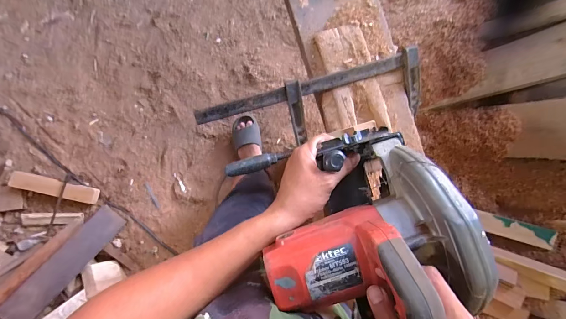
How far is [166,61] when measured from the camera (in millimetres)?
1267

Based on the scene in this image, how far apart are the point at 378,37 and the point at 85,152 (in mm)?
1233

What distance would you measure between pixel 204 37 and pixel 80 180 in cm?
80.3

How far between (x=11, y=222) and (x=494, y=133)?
195.1 centimetres

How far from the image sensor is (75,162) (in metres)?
1.22

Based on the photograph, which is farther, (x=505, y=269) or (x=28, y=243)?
(x=28, y=243)

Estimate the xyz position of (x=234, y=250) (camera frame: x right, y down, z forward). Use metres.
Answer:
(-0.057, 0.108, 0.338)

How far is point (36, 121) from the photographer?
121.6 centimetres

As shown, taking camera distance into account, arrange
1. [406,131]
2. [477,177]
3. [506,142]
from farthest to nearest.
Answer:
1. [477,177]
2. [506,142]
3. [406,131]

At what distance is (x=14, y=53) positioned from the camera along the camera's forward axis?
1237mm

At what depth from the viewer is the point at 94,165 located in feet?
4.03

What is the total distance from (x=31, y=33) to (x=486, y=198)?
2031mm

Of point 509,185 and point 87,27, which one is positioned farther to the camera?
point 87,27

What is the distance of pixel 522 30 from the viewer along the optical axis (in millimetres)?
1045

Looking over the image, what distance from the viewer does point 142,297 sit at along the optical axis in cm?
30.8

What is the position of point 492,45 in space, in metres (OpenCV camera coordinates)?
(0.812, -0.440, 1.110)

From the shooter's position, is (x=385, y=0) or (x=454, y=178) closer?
(x=454, y=178)

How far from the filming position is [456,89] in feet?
3.68

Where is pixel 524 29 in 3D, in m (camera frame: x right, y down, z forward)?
(0.878, -0.471, 1.041)

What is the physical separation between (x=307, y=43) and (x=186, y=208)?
2.966 ft

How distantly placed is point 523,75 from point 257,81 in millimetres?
1002

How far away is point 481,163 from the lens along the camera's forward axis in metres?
1.12

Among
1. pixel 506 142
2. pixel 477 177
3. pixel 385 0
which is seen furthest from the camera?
pixel 385 0
